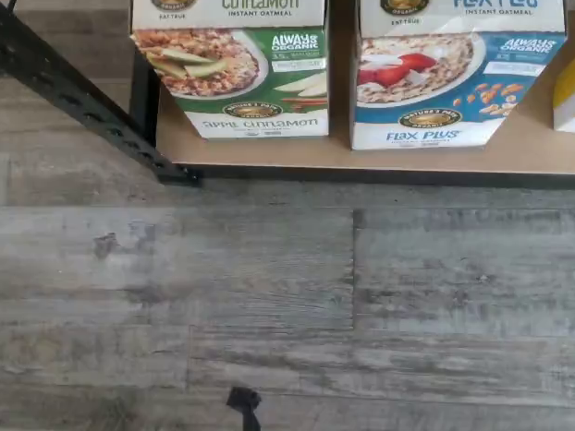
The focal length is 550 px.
Q: Less than 100 centimeters between the lens and pixel 389,207?
A: Yes.
Q: Compare the depth of pixel 61,357 and pixel 413,148; which is closer to the camera?
A: pixel 413,148
Q: Is distance camera to pixel 6,66 smaller than 20 centimeters?
A: No.
Q: What depth does the camera see pixel 186,323 at (cm)? Just the number.
A: 61.4
